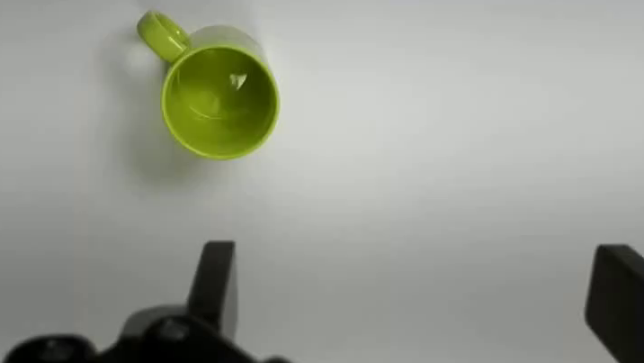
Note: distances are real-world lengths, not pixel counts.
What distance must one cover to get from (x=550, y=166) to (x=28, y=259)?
500 millimetres

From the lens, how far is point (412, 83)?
591 millimetres

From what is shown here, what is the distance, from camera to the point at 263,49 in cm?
55.6

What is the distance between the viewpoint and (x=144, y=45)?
21.24 inches

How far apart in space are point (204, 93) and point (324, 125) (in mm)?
110

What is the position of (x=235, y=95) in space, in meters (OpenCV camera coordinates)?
(-0.075, -0.073, 0.564)

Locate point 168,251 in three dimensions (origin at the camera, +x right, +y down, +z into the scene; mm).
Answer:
(-145, 66, 614)

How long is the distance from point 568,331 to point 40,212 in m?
0.56

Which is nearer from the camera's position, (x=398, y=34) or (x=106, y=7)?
(x=106, y=7)

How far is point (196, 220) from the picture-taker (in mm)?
607

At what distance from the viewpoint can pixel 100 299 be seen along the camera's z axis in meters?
0.62

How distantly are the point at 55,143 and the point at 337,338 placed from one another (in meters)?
0.34

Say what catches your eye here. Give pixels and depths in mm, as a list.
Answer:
- mug [221,104]: 565 mm

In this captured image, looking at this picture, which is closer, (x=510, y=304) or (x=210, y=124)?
(x=210, y=124)

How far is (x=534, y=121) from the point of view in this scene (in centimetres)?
62.4

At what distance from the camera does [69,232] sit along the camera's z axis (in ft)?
1.94

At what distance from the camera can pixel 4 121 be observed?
54.4 centimetres
